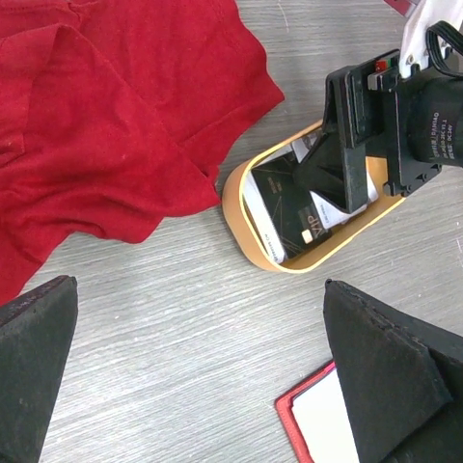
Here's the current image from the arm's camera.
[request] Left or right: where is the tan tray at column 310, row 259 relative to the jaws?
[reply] Right, judging by the image.
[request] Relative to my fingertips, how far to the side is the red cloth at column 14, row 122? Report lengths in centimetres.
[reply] 12.7 cm to the left.
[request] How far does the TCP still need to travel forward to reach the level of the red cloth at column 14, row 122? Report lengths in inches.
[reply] The red cloth at column 14, row 122: 6.2 in.
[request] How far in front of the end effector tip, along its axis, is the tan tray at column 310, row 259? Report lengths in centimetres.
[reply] 13.0 cm more.
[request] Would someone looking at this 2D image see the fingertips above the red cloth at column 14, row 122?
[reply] No.
